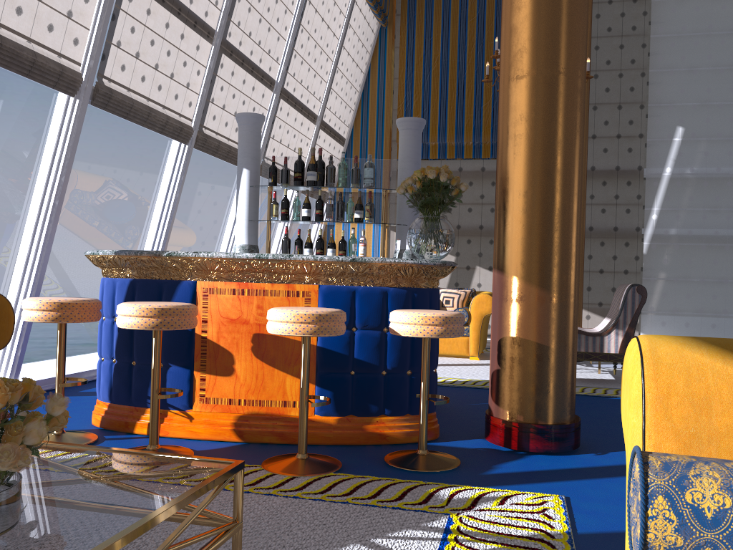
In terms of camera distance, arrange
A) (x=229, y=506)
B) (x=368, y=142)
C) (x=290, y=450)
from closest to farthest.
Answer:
(x=229, y=506)
(x=290, y=450)
(x=368, y=142)

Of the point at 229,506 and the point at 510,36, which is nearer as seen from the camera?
the point at 229,506

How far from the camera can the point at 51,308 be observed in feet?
10.7

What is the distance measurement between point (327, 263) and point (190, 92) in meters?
3.13

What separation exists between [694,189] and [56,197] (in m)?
8.19

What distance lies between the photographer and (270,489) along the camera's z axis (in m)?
2.77

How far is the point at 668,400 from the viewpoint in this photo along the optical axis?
4.11 feet

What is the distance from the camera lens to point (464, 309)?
25.7 ft

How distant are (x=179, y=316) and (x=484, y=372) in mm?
4181

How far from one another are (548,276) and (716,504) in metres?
2.54

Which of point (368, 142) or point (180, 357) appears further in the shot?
point (368, 142)

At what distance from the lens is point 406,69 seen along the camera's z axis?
9.99 meters

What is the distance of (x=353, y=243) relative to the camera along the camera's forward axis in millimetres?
4811

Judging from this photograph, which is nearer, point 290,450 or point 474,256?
point 290,450

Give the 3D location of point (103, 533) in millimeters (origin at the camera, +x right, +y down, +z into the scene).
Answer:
(-1247, 1136, 2862)

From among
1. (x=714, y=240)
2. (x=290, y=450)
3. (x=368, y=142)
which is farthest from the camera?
(x=368, y=142)

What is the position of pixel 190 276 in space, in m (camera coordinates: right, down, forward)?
(-1.09, -0.03, 3.63)

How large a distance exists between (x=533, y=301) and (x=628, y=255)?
21.4 ft

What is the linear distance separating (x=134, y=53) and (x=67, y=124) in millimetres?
842

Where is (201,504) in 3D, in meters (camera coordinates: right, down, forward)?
(-0.47, 0.59, 1.68)

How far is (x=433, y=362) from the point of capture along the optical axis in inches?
148

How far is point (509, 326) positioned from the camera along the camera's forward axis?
3598mm

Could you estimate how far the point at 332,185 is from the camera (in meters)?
5.54
